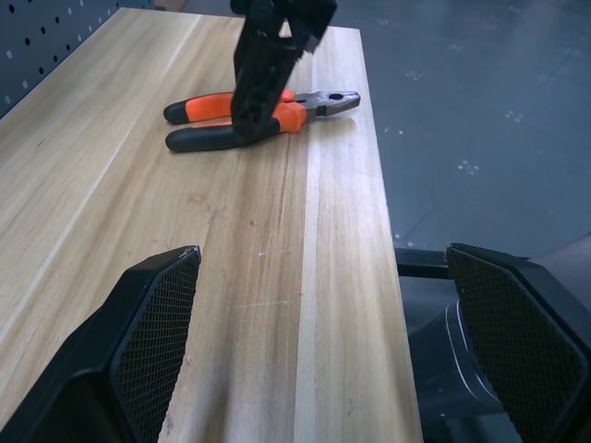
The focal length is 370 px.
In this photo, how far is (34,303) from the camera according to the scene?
18.1cm

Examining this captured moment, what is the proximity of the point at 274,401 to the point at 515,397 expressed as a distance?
0.11 metres

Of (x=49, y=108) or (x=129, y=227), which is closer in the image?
(x=129, y=227)

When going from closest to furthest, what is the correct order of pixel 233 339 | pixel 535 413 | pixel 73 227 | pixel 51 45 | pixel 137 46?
1. pixel 535 413
2. pixel 233 339
3. pixel 73 227
4. pixel 51 45
5. pixel 137 46

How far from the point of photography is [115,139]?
27.1cm

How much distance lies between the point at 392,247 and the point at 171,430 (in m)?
0.15

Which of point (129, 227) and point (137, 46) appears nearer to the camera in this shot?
point (129, 227)

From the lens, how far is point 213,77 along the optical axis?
0.34 metres

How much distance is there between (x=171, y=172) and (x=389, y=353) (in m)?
0.18

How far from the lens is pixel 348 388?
16.4 centimetres

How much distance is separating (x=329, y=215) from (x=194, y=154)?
4.31 inches

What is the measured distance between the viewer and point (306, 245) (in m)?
0.21

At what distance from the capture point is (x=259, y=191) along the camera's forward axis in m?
0.24

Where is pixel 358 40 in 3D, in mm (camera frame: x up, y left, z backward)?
(211, -73, -416)

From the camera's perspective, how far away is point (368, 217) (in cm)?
23.3

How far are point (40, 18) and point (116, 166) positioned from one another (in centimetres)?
17.8

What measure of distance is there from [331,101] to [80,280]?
0.21m

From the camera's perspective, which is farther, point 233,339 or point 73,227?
point 73,227

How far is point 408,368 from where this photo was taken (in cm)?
17.1

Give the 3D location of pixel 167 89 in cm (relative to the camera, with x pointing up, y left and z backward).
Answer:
(12.0, 11.4, -32.4)

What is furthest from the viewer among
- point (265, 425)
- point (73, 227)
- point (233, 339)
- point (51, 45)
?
point (51, 45)

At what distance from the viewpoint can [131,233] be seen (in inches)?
8.41

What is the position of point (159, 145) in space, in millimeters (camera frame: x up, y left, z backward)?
(58, 101, -269)
